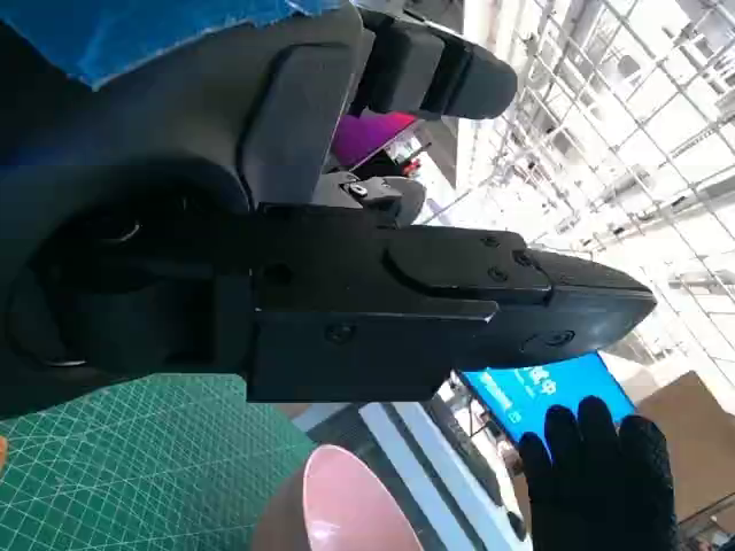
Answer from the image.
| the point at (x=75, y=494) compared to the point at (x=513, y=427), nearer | the point at (x=75, y=494) |
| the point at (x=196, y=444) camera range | 38.2 cm |
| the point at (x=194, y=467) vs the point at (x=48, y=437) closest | the point at (x=48, y=437) |
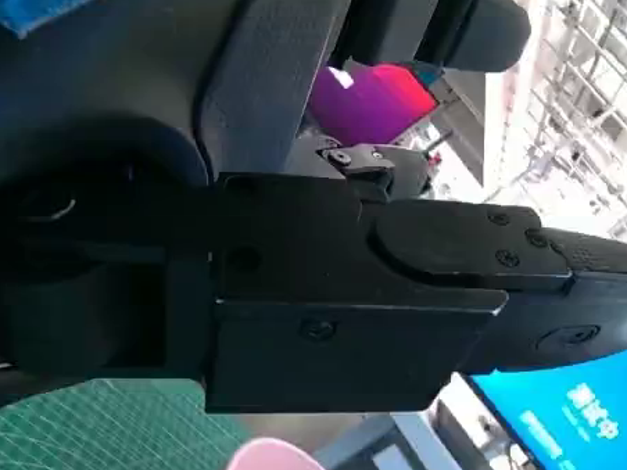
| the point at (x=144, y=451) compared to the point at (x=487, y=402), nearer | the point at (x=144, y=451) |
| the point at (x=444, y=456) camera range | 95.2 cm |
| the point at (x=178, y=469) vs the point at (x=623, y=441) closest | the point at (x=178, y=469) |
